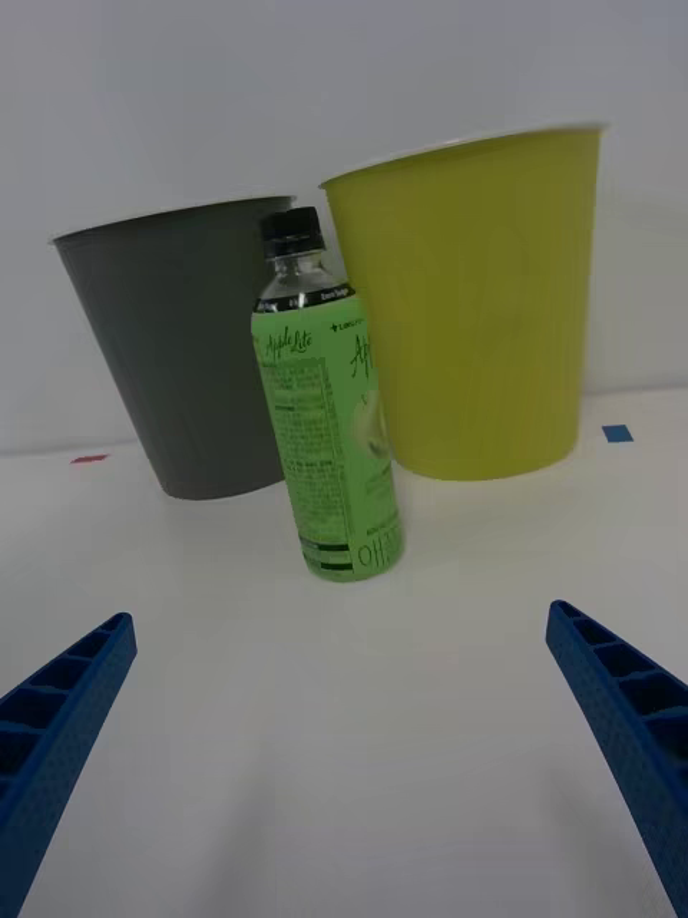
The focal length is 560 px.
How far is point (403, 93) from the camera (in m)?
0.484
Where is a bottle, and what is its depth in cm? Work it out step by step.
Pixel: (311, 346)
Endpoints: (286, 211), (358, 579)
Size in the image = √((358 − 286)² + (579 − 211)²) = 375 px
Physical size ≈ 20.3 cm
Depth = focal length × physical size ÷ size in the image = 560 × 20.3 ÷ 375 = 30.3 cm
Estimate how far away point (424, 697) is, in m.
0.241
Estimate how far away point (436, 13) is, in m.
0.456
